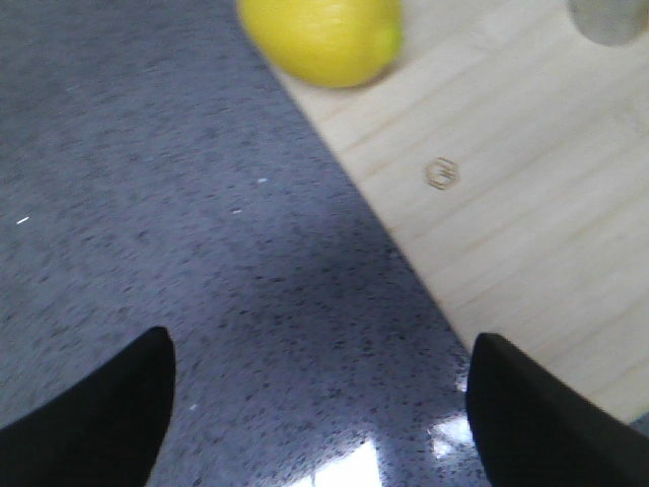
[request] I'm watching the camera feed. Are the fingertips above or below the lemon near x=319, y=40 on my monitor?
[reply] below
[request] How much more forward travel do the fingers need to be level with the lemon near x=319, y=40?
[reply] ~5.6in
